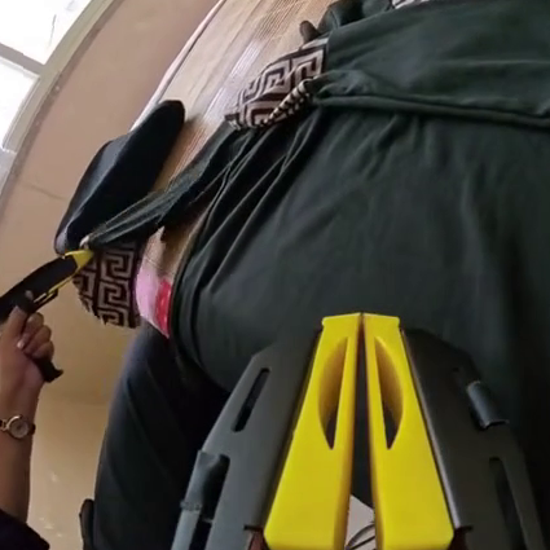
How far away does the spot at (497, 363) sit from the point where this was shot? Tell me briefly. 158 mm or so.
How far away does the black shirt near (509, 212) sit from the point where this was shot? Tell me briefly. 185 mm or so.
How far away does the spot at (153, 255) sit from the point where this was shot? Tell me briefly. 521 mm or so.
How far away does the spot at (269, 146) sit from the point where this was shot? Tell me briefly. 378 mm or so.
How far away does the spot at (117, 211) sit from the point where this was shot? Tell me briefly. 662 mm or so.
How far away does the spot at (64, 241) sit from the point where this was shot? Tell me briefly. 669 mm or so.
